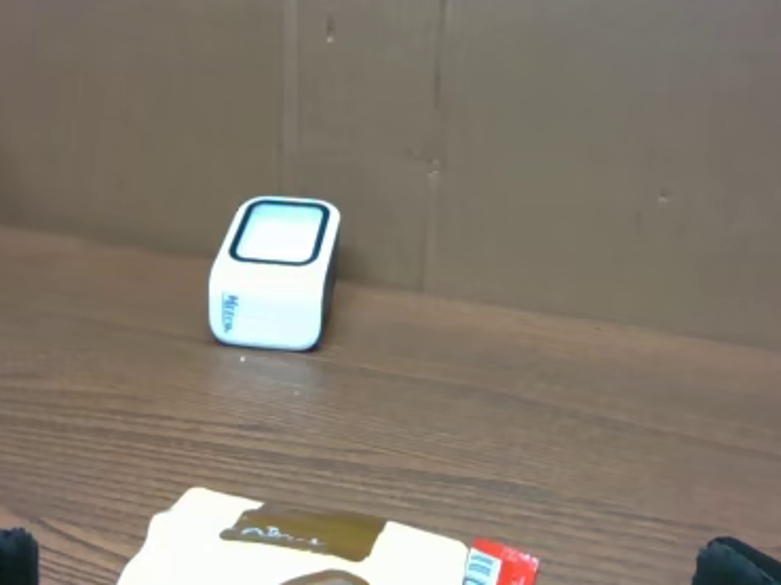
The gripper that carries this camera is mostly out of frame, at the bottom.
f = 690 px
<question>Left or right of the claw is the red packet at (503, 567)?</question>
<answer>I'd say right.</answer>
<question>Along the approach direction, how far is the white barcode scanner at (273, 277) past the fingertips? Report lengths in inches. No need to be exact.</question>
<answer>Roughly 16 in ahead of the tips.</answer>
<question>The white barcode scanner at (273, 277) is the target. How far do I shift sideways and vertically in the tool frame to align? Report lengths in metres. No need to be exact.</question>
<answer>Move 0.07 m to the left and 0.12 m down.</answer>
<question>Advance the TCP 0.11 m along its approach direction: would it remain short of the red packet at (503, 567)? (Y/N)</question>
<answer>Y.</answer>
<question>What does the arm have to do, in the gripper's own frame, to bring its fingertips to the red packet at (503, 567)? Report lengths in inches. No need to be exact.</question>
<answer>In the end effector's own frame, reaching the red packet at (503, 567) takes a move of 3 in to the right, 7 in down and 7 in forward.</answer>
